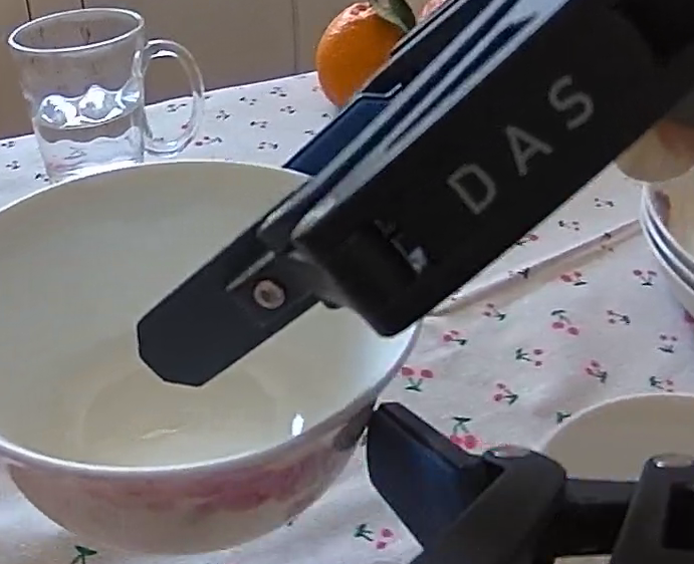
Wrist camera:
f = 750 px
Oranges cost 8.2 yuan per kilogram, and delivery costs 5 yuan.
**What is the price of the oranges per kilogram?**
8.2 yuan

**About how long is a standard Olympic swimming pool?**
A standard Olympic swimming pool is 50 metres long.

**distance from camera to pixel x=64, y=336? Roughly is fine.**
approx. 17 cm

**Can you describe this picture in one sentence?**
A black gripper reaches over a white bowl with pink decoration on a table covered with a cherry-patterned cloth.

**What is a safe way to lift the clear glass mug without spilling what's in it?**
By the handle, kept upright

